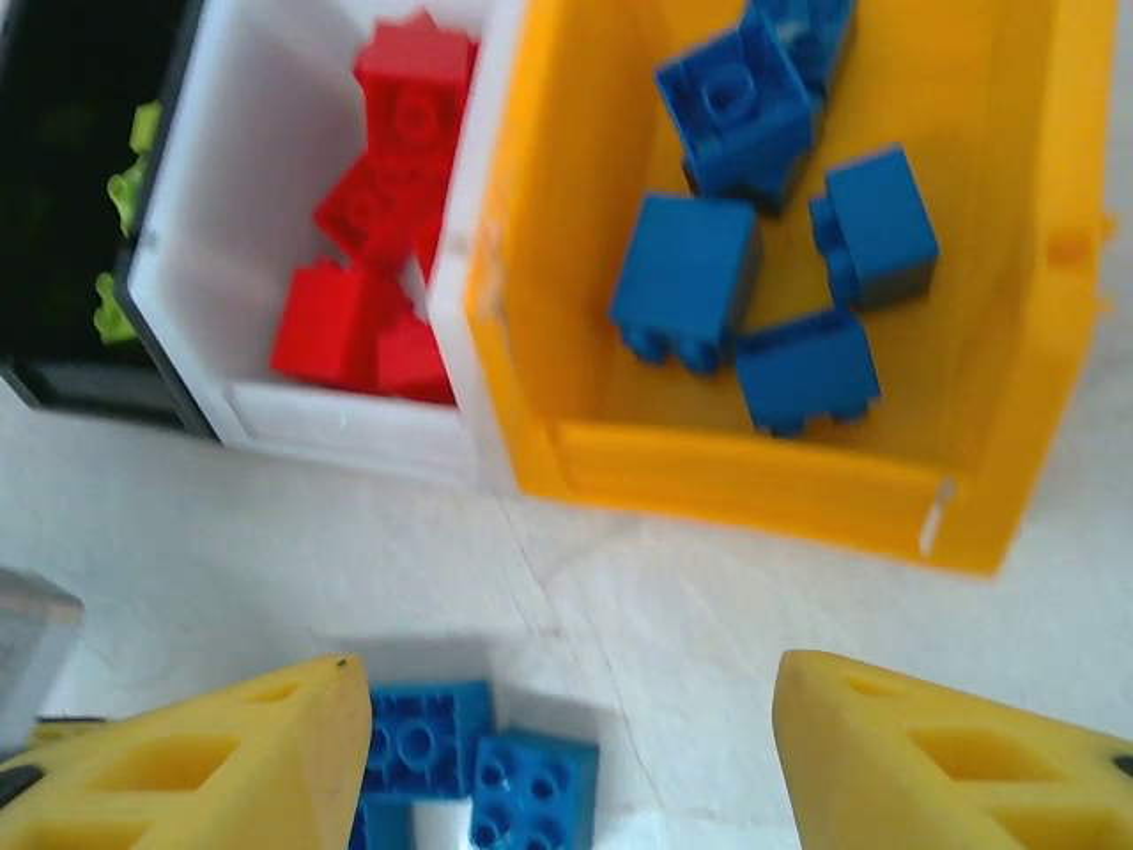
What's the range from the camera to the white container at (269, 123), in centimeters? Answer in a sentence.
Along the camera's viewing axis, the white container at (269, 123) is 23.8 cm out.

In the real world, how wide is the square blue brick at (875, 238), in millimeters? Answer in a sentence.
The square blue brick at (875, 238) has a width of 28 mm.

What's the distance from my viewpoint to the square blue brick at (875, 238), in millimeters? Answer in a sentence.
The range from the camera to the square blue brick at (875, 238) is 172 mm.

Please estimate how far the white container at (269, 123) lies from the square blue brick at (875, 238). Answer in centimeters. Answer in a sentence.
The estimated distance from the square blue brick at (875, 238) to the white container at (269, 123) is 19.9 cm.

